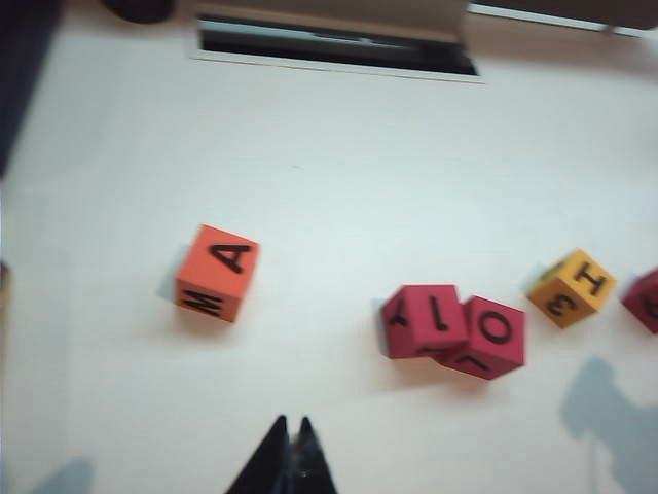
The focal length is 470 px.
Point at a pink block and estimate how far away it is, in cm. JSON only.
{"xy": [424, 314], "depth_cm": 37.9}
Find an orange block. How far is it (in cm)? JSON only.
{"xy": [213, 277], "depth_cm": 34.5}
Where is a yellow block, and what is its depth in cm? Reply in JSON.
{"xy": [572, 290], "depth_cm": 44.0}
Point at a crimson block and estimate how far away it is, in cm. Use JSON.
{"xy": [641, 298], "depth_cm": 49.6}
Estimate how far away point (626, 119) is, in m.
0.70
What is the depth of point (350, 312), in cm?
41.9
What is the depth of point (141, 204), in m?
0.41
